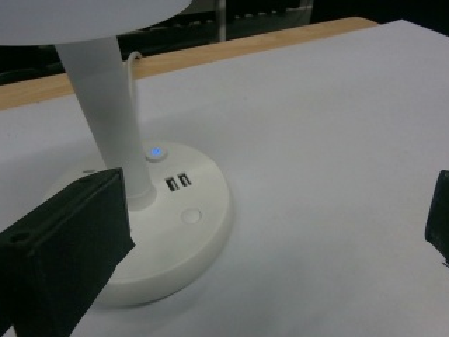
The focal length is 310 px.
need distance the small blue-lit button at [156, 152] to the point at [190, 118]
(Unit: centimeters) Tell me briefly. It's about 9.4 centimeters.
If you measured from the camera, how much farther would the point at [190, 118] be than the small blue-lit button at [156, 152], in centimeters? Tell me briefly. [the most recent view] Approximately 8.5 centimeters.
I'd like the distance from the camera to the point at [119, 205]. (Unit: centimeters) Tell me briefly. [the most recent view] It's roughly 8.7 centimeters from the lens.
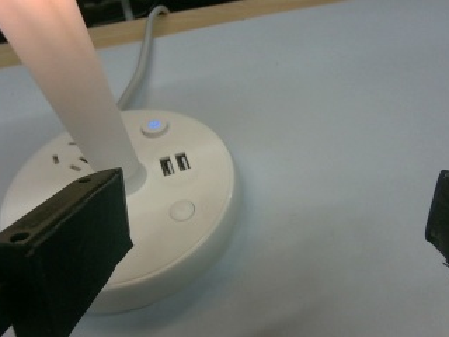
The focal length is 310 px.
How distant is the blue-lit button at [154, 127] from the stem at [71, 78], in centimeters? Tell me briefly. They're about 7.7 centimeters apart.
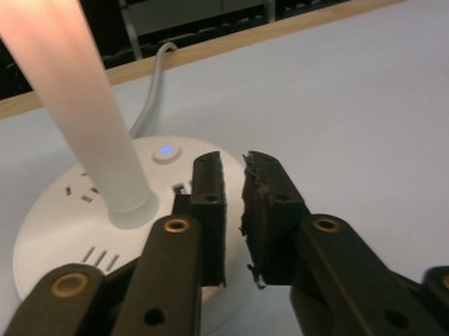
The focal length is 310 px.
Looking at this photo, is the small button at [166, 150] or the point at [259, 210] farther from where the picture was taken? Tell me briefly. Looks like the small button at [166, 150].
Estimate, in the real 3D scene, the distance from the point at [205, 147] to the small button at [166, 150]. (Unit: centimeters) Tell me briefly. approx 2.2 centimeters
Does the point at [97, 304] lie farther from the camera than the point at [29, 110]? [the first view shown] No
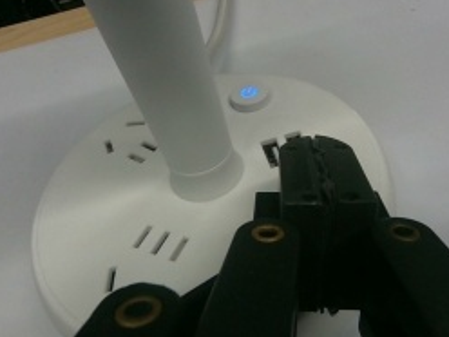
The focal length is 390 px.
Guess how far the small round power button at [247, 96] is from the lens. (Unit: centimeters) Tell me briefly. Somewhere near 15.1 centimeters.
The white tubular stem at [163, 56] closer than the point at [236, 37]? Yes
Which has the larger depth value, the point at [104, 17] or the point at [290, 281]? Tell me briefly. The point at [104, 17] is farther.
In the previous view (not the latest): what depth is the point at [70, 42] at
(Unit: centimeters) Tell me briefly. That's 8.3 centimeters.
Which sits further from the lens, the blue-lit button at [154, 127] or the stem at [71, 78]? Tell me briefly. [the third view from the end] The farther one is the blue-lit button.
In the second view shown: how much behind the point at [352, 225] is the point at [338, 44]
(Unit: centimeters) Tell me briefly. The gap is 13.2 centimeters.
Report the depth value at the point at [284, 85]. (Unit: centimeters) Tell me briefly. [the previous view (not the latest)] 26.9 centimeters, roughly.
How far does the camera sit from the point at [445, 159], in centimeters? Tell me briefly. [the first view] Looks like 26.3 centimeters.
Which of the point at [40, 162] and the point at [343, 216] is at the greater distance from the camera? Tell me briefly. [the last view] The point at [40, 162] is further away.
